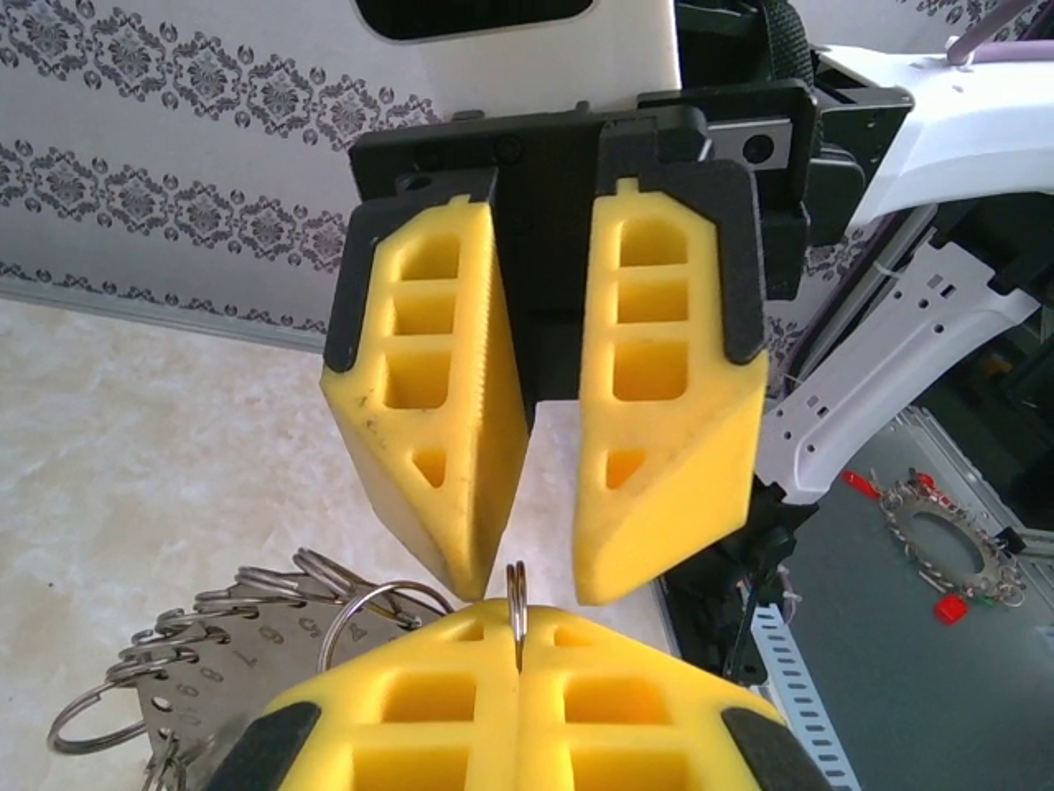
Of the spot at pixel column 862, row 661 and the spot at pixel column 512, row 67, the spot at pixel column 512, row 67 is higher.
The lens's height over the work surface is 0.431 meters.
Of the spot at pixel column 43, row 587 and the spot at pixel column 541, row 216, the spot at pixel column 43, row 587 is lower.
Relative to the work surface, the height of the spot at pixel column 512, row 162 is 0.384 meters.
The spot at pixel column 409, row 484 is 0.361 meters above the work surface.
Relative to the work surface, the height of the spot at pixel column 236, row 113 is 0.180 meters.
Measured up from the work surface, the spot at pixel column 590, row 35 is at 0.408 meters.
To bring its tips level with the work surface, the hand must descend 0.348 meters.
